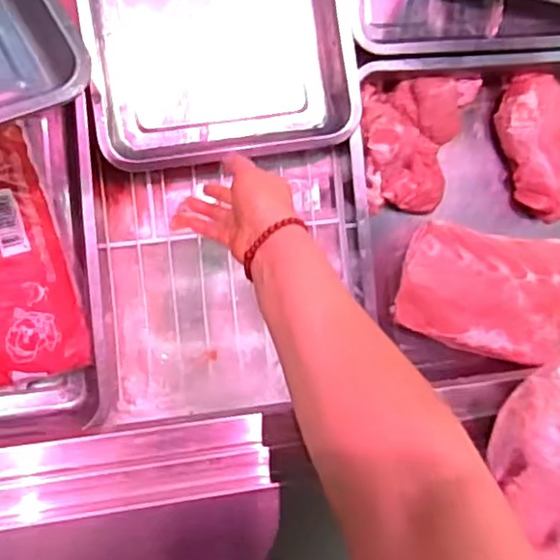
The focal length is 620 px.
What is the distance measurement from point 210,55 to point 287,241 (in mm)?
320

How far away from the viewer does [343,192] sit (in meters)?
0.75

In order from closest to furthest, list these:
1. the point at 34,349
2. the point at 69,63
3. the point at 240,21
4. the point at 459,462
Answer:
the point at 459,462, the point at 69,63, the point at 34,349, the point at 240,21

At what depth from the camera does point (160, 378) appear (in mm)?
709

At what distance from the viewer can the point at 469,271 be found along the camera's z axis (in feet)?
2.46

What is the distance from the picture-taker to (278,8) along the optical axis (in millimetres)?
693

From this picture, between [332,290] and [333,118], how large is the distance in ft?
1.03

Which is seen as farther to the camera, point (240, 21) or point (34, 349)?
point (240, 21)

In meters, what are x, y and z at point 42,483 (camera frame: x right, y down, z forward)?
(-0.166, 0.140, 0.431)

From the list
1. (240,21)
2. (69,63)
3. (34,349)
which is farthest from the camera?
(240,21)

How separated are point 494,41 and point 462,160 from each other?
0.481ft

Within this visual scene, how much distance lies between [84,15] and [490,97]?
1.643 ft

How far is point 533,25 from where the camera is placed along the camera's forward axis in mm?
777

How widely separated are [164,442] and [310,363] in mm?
131

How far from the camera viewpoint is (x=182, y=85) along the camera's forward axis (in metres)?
0.68

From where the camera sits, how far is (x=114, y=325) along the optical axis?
2.257 feet

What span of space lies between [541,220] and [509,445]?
0.42 metres

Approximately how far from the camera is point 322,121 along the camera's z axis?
0.71 metres

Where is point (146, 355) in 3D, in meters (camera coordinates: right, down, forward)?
(-0.154, 0.084, 0.703)

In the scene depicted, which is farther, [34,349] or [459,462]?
[34,349]

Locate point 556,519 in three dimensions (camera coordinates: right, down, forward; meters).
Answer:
(0.187, 0.162, 0.477)

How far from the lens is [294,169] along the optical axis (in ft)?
2.40

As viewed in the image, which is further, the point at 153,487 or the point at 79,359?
the point at 79,359
